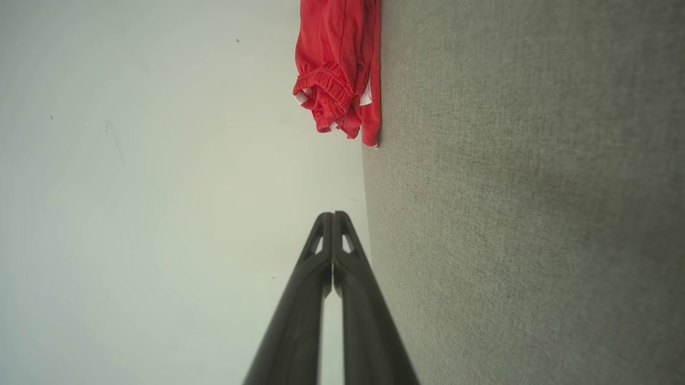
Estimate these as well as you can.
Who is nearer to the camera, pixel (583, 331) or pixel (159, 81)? Pixel (583, 331) is closer to the camera.
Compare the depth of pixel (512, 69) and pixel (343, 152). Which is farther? Pixel (343, 152) lies farther out.
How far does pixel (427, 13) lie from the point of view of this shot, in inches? Looks like 6.7 in.
